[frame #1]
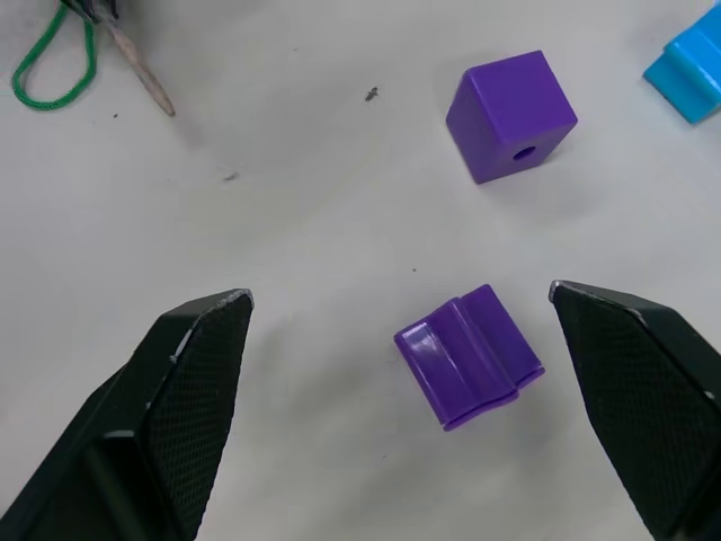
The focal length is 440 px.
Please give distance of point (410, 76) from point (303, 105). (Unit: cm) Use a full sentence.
The real-world distance between point (410, 76) and point (303, 105) is approximately 4.4 cm.

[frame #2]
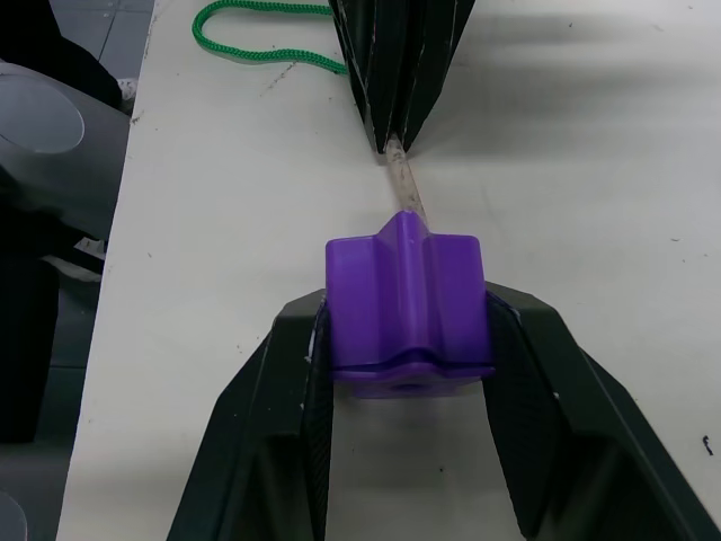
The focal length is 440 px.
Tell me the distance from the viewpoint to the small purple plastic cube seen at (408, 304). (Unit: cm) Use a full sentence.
The camera sees the small purple plastic cube seen at (408, 304) at a depth of 7.6 cm.

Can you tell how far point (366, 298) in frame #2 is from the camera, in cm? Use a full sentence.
The camera sees point (366, 298) in frame #2 at a depth of 8.4 cm.

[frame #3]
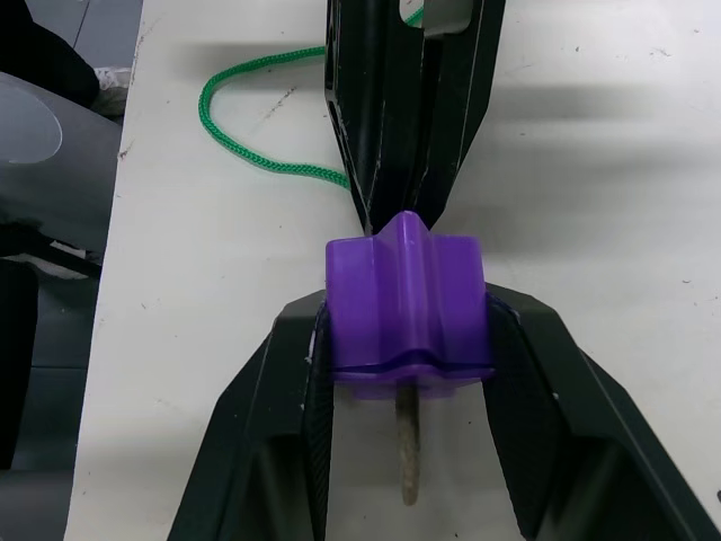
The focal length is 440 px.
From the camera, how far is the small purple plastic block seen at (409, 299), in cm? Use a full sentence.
The estimated depth of the small purple plastic block seen at (409, 299) from the camera is 7.7 cm.

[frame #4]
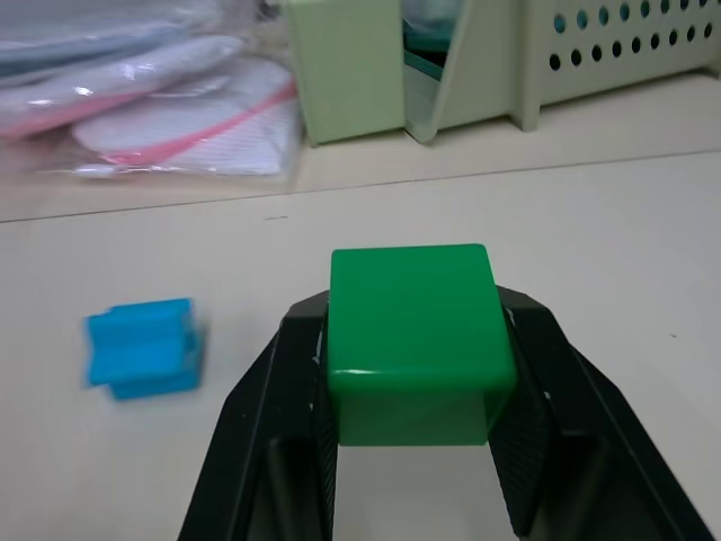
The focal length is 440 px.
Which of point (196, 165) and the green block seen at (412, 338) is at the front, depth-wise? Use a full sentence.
Between the green block seen at (412, 338) and point (196, 165), the nearer to the camera turns out to be the green block seen at (412, 338).

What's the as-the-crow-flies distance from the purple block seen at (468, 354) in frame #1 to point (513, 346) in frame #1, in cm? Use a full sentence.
The direct distance between the purple block seen at (468, 354) in frame #1 and point (513, 346) in frame #1 works out to 1.3 cm.

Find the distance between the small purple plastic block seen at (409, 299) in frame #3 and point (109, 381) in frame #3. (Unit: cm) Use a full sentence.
A straight line from the small purple plastic block seen at (409, 299) in frame #3 to point (109, 381) in frame #3 would be 7.5 cm long.

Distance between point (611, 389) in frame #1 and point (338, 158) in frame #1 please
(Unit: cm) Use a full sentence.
The direct distance between point (611, 389) in frame #1 and point (338, 158) in frame #1 works out to 11.4 cm.

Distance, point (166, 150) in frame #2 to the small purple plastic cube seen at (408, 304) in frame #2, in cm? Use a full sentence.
The real-world distance between point (166, 150) in frame #2 and the small purple plastic cube seen at (408, 304) in frame #2 is approximately 9.2 cm.

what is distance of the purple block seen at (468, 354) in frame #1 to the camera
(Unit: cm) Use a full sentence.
The camera is separated from the purple block seen at (468, 354) in frame #1 by 12.0 cm.

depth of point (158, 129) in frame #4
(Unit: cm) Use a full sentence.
The range from the camera to point (158, 129) in frame #4 is 30.7 cm.

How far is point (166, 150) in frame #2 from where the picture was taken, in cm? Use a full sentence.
Point (166, 150) in frame #2 sits 12.8 cm from the camera.

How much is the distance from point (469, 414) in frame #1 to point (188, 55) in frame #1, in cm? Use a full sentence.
distance from point (469, 414) in frame #1 to point (188, 55) in frame #1 is roughly 16.1 cm

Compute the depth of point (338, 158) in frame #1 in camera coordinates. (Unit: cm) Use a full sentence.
The depth of point (338, 158) in frame #1 is 16.0 cm.

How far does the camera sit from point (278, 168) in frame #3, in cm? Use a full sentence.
Point (278, 168) in frame #3 sits 12.5 cm from the camera.

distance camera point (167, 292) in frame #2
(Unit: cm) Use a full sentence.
The distance from the camera to point (167, 292) in frame #2 is 10.9 cm.

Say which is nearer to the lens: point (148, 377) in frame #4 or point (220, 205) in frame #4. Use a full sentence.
Weighing point (148, 377) in frame #4 against point (220, 205) in frame #4 for camera distance, the nearer is point (148, 377) in frame #4.

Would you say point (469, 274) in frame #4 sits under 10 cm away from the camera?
Yes

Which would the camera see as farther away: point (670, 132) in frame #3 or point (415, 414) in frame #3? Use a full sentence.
Between point (670, 132) in frame #3 and point (415, 414) in frame #3, the object deeper in the scene is point (670, 132) in frame #3.

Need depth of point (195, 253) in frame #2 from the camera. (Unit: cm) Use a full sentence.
The range from the camera to point (195, 253) in frame #2 is 11.4 cm.

